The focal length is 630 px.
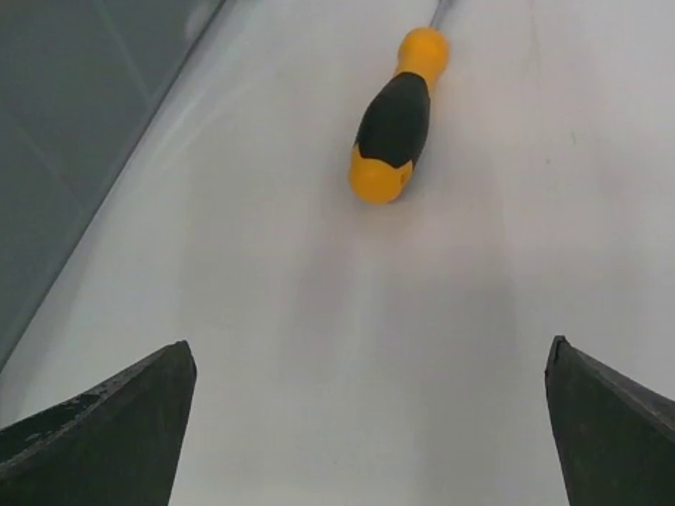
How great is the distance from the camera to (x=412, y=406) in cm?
23.9

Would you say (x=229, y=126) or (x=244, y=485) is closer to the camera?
(x=244, y=485)

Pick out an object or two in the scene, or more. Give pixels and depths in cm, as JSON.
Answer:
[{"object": "screwdriver", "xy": [393, 132], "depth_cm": 28.2}]

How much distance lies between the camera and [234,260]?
0.947 ft

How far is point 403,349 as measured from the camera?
25.3cm

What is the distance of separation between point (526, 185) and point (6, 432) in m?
0.249

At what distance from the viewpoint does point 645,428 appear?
0.301ft

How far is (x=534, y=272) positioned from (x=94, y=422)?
0.686 feet

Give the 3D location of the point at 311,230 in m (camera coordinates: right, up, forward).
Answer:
(-0.012, 0.010, 0.293)

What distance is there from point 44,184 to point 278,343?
0.391ft

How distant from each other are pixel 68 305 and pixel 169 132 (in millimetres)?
108

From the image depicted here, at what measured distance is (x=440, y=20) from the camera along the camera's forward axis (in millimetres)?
357

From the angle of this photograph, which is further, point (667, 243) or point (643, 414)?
point (667, 243)

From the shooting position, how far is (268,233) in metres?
0.295

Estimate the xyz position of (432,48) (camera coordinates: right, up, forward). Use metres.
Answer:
(0.049, 0.104, 0.321)

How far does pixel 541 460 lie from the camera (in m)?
0.221

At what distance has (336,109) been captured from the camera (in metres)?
0.335

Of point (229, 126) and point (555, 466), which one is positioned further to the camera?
point (229, 126)
